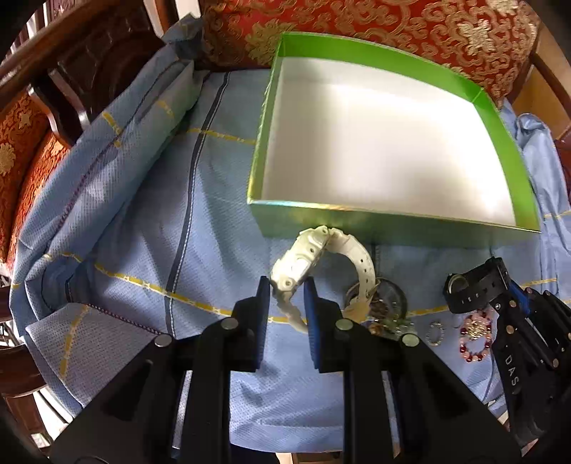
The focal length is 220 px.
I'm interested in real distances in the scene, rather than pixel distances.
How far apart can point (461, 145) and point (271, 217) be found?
0.895ft

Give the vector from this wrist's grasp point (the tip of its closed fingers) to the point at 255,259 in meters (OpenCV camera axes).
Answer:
(-0.023, -0.009, 0.040)

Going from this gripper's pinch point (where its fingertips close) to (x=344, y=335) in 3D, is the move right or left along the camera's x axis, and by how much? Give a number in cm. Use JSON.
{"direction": "right", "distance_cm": 2.2}

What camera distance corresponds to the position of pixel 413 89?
0.670 ft

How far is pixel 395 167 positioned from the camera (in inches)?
7.69

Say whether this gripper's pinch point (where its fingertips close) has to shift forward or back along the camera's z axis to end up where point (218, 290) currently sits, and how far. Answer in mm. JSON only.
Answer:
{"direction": "forward", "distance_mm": 31}

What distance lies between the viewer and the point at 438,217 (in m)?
0.105

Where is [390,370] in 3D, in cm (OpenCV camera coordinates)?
(3.9, 5.4, 6.2)

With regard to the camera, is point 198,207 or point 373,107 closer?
point 198,207

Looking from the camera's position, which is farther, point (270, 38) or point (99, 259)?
point (270, 38)

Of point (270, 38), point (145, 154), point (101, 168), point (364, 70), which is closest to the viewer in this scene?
point (101, 168)

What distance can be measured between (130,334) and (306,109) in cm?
27.5

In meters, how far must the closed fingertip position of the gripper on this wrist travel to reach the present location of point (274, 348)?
0.061

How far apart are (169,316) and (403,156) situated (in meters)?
0.266

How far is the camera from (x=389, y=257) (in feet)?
0.562

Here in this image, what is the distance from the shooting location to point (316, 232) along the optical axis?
11.9cm

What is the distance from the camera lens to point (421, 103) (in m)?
0.220

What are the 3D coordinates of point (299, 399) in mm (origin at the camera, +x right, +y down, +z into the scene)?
(11, 133, 131)

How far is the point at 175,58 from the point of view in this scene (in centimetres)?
17.3

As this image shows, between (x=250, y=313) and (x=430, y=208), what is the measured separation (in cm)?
19.2

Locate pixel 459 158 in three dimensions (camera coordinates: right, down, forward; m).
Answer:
(0.218, -0.086, 0.199)

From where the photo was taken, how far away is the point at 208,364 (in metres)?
0.055

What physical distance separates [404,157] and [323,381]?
0.735ft

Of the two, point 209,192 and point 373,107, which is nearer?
point 209,192

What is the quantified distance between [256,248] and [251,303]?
0.269 ft

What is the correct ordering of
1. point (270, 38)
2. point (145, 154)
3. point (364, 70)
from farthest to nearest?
1. point (364, 70)
2. point (270, 38)
3. point (145, 154)

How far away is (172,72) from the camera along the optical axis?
0.170m
